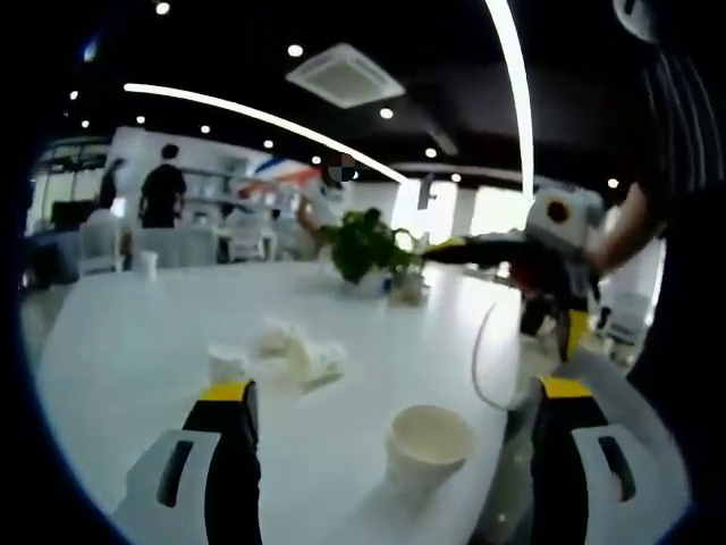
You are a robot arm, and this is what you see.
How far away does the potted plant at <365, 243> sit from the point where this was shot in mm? 782 mm
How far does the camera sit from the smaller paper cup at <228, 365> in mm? 226 mm
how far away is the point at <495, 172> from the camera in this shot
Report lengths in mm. 4269 mm
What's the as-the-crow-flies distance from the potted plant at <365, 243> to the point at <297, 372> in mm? 504 mm
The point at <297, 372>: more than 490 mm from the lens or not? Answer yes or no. No
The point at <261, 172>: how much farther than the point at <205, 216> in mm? 803 mm
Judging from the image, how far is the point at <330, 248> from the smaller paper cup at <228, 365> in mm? 688 mm
